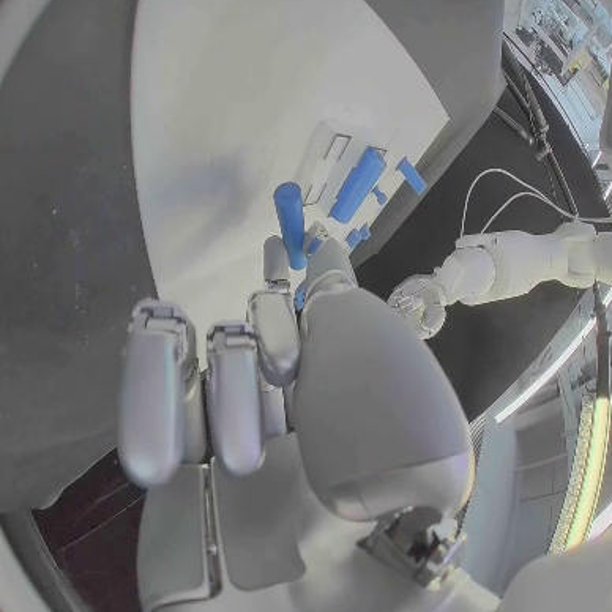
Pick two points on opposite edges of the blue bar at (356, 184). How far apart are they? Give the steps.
Real size ~ 6.2 cm
Opposite edges: (334, 218), (379, 153)
Apparent size = sqrt((379 - 334)**2 + (218 - 153)**2) = 79 px
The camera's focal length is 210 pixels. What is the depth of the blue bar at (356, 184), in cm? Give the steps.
Depth = focal length * real size / apparent size = 210 * 6.2 / 79 = 16.5 cm
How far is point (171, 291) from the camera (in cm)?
13.5
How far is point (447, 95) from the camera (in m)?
0.199
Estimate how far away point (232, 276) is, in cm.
18.9
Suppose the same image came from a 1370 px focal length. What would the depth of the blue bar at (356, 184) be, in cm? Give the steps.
Depth = focal length * real size / apparent size = 1370 * 6.2 / 79 = 107.5 cm
